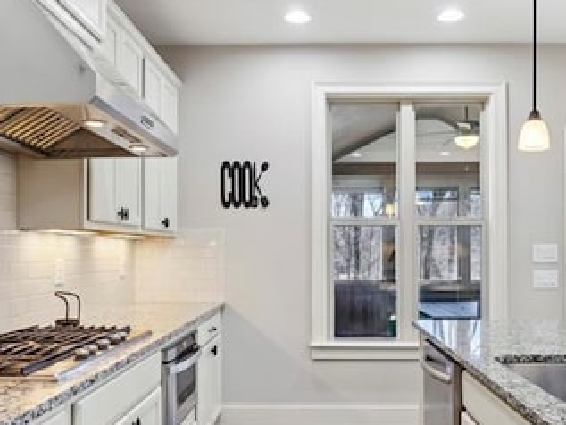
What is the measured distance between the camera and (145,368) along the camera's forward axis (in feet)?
7.60

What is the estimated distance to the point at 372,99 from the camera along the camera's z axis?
430 centimetres

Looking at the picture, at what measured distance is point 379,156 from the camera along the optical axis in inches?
173

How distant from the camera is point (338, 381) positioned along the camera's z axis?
13.5 feet

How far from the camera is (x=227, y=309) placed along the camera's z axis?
418cm

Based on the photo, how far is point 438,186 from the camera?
436 centimetres

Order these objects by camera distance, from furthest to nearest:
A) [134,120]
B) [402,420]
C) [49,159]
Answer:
[402,420] > [49,159] > [134,120]

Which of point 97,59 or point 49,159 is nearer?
point 97,59

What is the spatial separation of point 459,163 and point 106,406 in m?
3.27

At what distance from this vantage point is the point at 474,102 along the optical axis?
431cm

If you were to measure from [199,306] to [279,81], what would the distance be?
1687mm

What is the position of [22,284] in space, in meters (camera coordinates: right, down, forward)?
(-1.16, 0.33, 2.63)

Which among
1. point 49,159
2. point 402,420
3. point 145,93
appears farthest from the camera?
point 402,420

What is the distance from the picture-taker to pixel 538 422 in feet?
4.20

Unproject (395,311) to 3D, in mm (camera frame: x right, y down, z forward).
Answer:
(833, 737, 4280)

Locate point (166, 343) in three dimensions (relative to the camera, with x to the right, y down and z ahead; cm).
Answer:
(-52, 59, 263)

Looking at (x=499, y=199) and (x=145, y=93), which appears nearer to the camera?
(x=145, y=93)

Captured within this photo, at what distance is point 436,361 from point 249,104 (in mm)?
2466

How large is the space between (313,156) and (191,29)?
3.86ft

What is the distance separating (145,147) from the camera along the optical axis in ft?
8.15

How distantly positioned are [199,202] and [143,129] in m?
2.08

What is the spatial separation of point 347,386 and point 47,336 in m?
2.40

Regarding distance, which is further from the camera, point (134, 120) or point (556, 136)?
point (556, 136)
